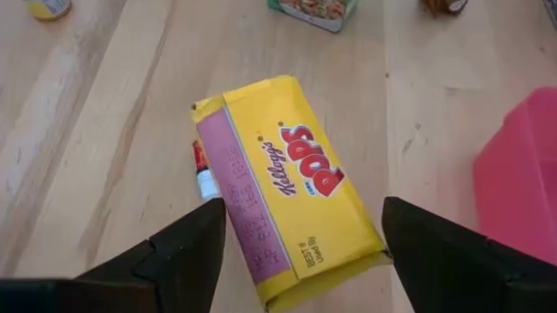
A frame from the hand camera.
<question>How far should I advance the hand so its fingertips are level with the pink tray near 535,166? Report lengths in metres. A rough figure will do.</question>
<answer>0.06 metres.</answer>
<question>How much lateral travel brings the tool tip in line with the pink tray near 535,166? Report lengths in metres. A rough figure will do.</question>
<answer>Right: 0.12 metres.</answer>
